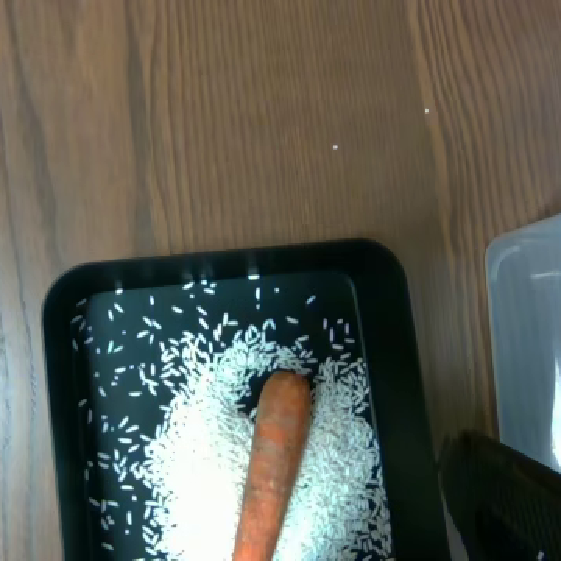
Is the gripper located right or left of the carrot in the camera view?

Left.

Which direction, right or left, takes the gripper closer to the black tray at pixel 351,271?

Right.

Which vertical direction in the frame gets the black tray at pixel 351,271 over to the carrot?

Down.

